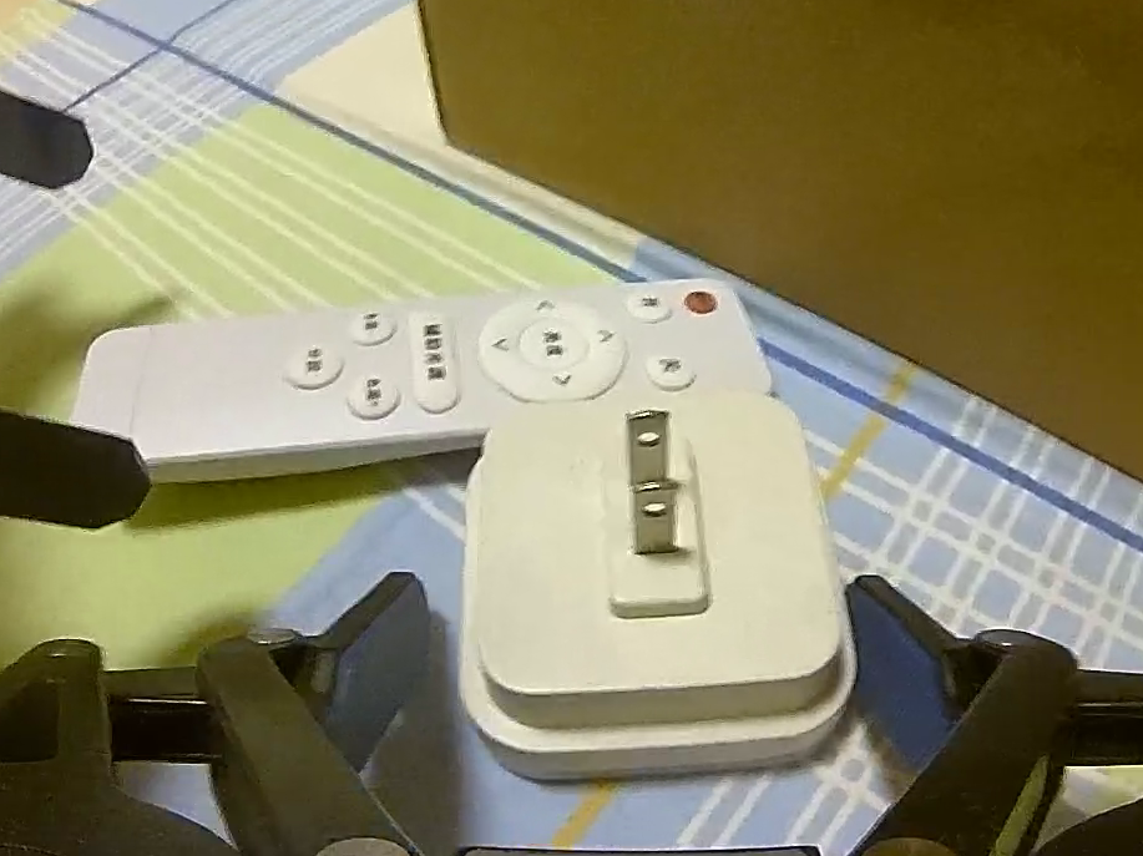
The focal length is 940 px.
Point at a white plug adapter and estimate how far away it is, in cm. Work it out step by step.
Location: (653, 596)
Endpoints: (463, 601), (836, 571)
Span in the image = √((836 - 463)² + (601 - 571)²) = 374 px
Actual span ≈ 5.8 cm
Distance from the camera = focal length · actual span / span in the image = 940 · 5.8 / 374 = 14.6 cm
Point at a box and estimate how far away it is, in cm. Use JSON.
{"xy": [1070, 34], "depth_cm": 12.5}
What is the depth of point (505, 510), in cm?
14.7
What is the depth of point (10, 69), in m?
0.310
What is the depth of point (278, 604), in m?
0.166
